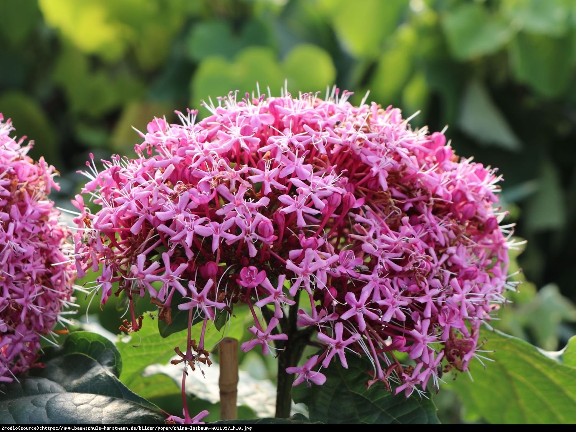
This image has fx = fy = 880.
Compute the depth of the heart-shaped leaf located at column 360, row 399 in camera coordinates. I need it in inches. Spell it out.
=> Twelve inches.
For this image, determine the depth of pixel column 0, row 254. I need it in inches. Spell it out.
=> Twelve inches.
Tell me if the green stem is beyond 6 inches from the camera.
=> Yes.
If I drew a straight line from the wooden stake located at column 228, row 378 to the heart-shaped leaf located at column 360, row 399, how long would it be in inches? Spell it out.
=> Two inches.
Please report the distance between the lens and the wooden stake located at column 228, row 378. I need it in inches. Spell it out.
=> Thirteen inches.
What distance separates the pink inflorescence dome located at column 306, row 232 from the camera in inches? Spell it out.
=> Twelve inches.
